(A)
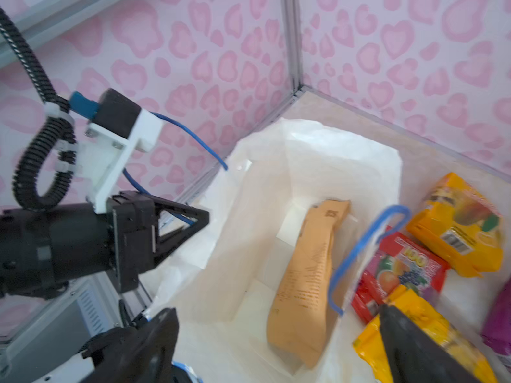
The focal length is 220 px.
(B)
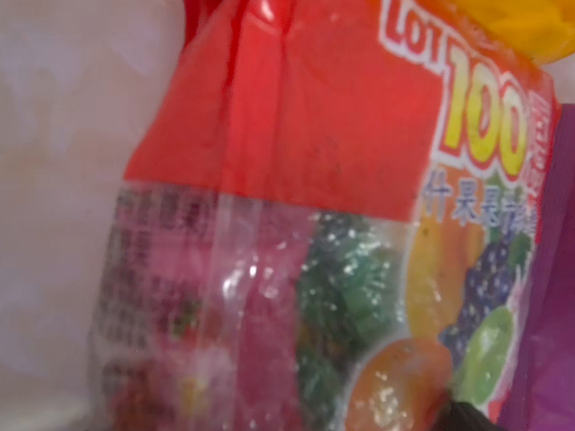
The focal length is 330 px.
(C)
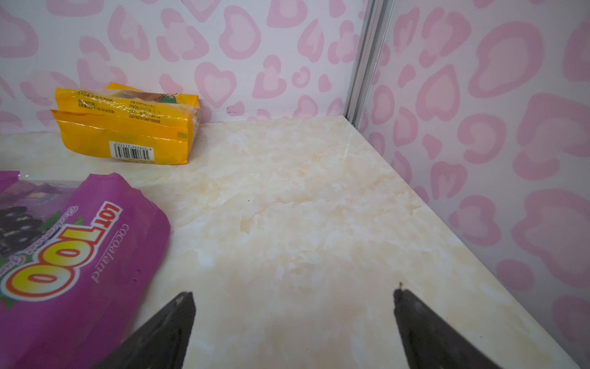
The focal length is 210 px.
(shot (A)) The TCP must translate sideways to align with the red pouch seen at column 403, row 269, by 22.7 cm right.
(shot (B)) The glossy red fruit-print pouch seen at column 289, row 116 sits 7.8 cm from the gripper's fingertips.
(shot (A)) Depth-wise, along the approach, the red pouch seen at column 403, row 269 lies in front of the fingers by 22.6 cm.
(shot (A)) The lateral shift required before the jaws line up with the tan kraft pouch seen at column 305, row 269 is 5.0 cm right.
